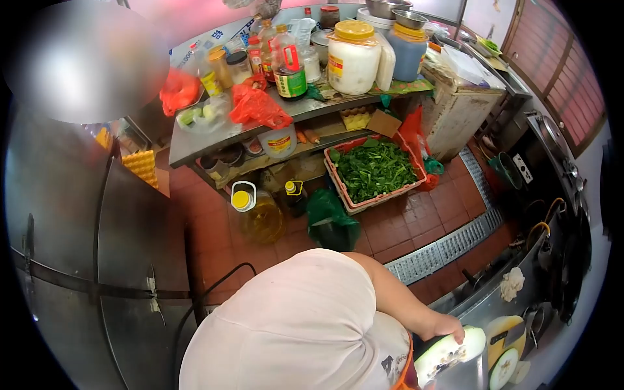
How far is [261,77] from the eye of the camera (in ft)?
2.451

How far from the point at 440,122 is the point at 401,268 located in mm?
943

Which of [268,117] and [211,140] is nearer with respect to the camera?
[268,117]

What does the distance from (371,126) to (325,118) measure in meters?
0.249

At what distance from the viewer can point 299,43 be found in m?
0.709

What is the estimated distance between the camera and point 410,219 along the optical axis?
1303 mm

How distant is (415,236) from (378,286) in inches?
44.89

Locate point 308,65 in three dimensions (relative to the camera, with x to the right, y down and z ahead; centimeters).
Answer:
(-1.2, -47.9, 67.2)

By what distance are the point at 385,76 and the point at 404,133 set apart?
0.482 metres

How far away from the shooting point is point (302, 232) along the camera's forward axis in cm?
127.0

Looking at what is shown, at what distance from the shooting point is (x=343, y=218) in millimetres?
1061

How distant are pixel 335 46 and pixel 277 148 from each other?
20.86 inches

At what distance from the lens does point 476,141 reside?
143.4 centimetres

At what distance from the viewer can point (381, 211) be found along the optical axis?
4.367 ft

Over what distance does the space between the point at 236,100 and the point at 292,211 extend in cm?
78.2

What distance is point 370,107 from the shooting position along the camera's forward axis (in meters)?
1.076

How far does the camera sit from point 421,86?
2.342 ft

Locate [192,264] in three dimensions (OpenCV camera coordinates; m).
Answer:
(-0.776, 0.490, 1.072)

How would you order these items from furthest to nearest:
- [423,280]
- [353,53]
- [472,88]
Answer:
[423,280] → [472,88] → [353,53]

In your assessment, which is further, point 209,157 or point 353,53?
point 209,157

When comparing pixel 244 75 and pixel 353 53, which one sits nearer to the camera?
pixel 353 53

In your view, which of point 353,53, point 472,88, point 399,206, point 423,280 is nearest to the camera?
point 353,53

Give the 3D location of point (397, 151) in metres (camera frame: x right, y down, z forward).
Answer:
(0.483, -0.213, 1.033)
